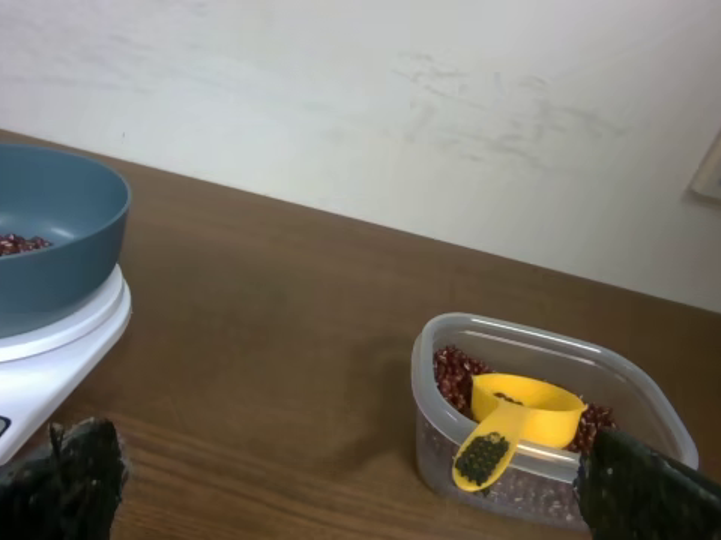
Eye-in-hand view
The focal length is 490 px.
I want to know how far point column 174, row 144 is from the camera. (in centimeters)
roughly 61.4 centimeters

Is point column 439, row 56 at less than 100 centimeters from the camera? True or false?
true

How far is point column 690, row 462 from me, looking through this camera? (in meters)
roughly 0.262 meters

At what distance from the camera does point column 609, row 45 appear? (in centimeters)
roughly 50.6 centimeters

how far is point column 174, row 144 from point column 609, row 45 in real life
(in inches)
roughly 20.1 inches

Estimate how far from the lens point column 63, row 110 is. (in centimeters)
roughly 61.0 centimeters

